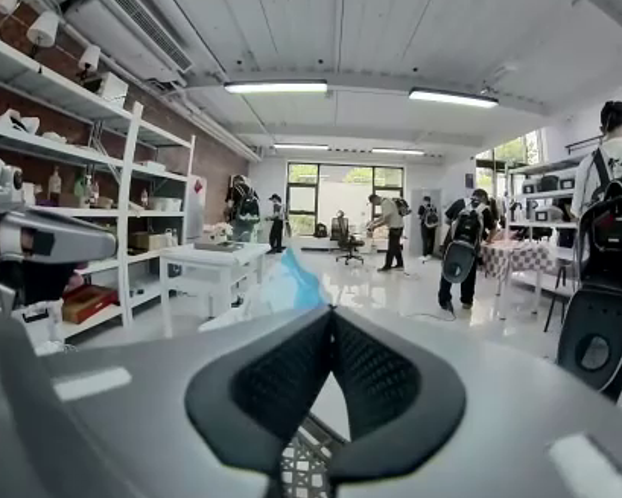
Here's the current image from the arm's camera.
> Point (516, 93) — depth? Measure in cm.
approx. 195.7cm
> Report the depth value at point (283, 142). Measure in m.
approx. 4.642m
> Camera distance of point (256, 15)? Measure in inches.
approx. 55.7in
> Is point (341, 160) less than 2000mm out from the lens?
no
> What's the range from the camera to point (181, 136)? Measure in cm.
approx. 320.3cm
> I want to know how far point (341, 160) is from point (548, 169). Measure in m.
approx. 3.965m
